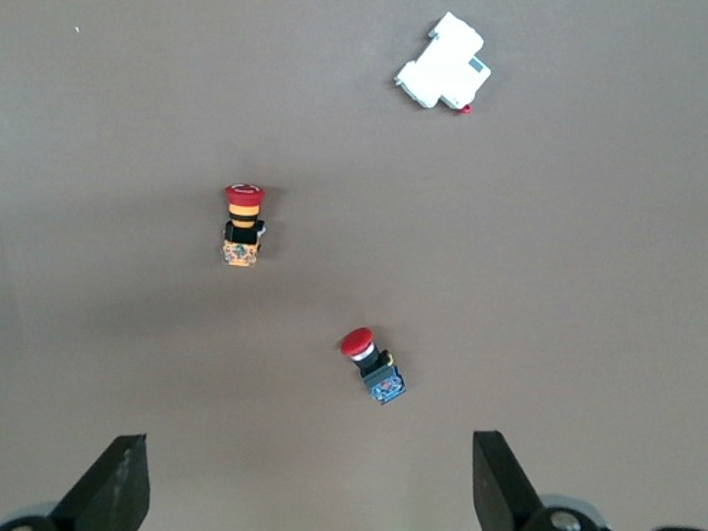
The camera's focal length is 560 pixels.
Along the camera's viewing axis, the white breaker @ <445, 62> is 50 centimetres out.
From the viewpoint of this photo, the spot at pixel <471, 135> is 55 centimetres away.
Looking through the camera, the spot at pixel <505, 490> is about 12 centimetres away.
Relative to the camera, the spot at pixel <230, 286> sits at a depth of 58 centimetres.
The spot at pixel <452, 252> sits 58 centimetres from the camera.
The scene depth at the spot at pixel <70, 188> is 55 centimetres.
The distance from the camera to the spot at pixel <291, 215> is 57 centimetres.
Measured from the camera, the spot at pixel <45, 367> is 60 centimetres away.
